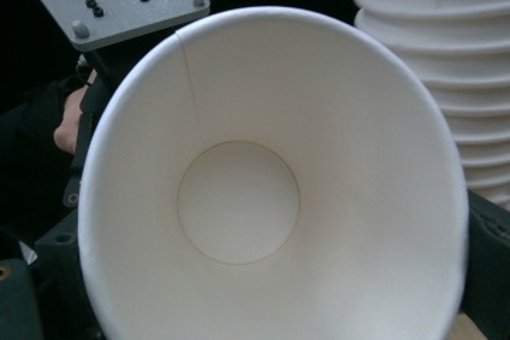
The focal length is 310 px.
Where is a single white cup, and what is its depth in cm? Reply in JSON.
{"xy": [255, 199], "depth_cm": 12.9}
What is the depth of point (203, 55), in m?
0.072
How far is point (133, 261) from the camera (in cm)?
7.1
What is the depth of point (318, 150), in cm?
10.4
